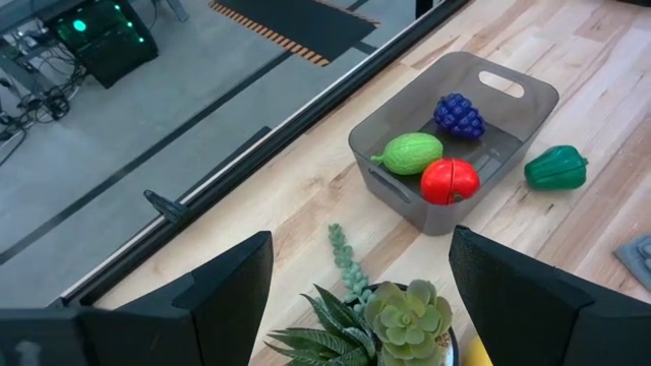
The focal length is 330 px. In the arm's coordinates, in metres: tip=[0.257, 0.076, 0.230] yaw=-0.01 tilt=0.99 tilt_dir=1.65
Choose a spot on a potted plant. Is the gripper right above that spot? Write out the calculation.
Potted plant: at (385, 325)
Going straight down, the gripper lands at: (373, 342)
Error right in the picture ≈ 0.010 m
Error up in the picture ≈ 0.012 m
Picture right, in the arm's axes = (cos(yaw), sin(yaw)) = (cos(-0.01), sin(-0.01)) = (1.000, -0.010)
Picture up, in the arm's axes = (-sin(yaw), cos(yaw)) = (0.010, 1.000)
Move = error right × picture right + error up × picture up = 0.010 × (1.000, -0.010) + 0.012 × (0.010, 1.000) = (0.010, 0.012) m
Goal = tip + move = (0.257, 0.076) + (0.010, 0.012) = (0.267, 0.088) m
Distance to move = √(0.010² + 0.012²) = 0.016 m
Lined up (within 0.02 m)? 0.016 < 0.02, so yes
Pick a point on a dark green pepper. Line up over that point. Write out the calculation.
Dark green pepper: at (554, 172)
Going straight down, the gripper lands at: (373, 342)
Error right in the picture ≈ 0.197 m
Error up in the picture ≈ 0.161 m
Picture right, in the arm's axes = (cos(yaw), sin(yaw)) = (cos(-0.01), sin(-0.01)) = (1.000, -0.010)
Picture up, in the arm's axes = (-sin(yaw), cos(yaw)) = (0.010, 1.000)
Move = error right × picture right + error up × picture up = 0.197 × (1.000, -0.010) + 0.161 × (0.010, 1.000) = (0.199, 0.159) m
Goal = tip + move = (0.257, 0.076) + (0.199, 0.159) = (0.456, 0.235) m
Distance to move = √(0.199² + 0.159²) = 0.255 m
Lined up to begin with (within 0.02 m)? 0.255 ≥ 0.02, so no
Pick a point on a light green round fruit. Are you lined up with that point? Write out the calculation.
Light green round fruit: at (414, 148)
Going straight down, the gripper lands at: (373, 342)
Error right in the picture ≈ 0.061 m
Error up in the picture ≈ 0.204 m
Picture right, in the arm's axes = (cos(yaw), sin(yaw)) = (cos(-0.01), sin(-0.01)) = (1.000, -0.010)
Picture up, in the arm's axes = (-sin(yaw), cos(yaw)) = (0.010, 1.000)
Move = error right × picture right + error up × picture up = 0.061 × (1.000, -0.010) + 0.204 × (0.010, 1.000) = (0.063, 0.203) m
Goal = tip + move = (0.257, 0.076) + (0.063, 0.203) = (0.320, 0.279) m
Distance to move = √(0.063² + 0.203²) = 0.213 m
Lined up (within 0.02 m)? 0.213 ≥ 0.02, so no
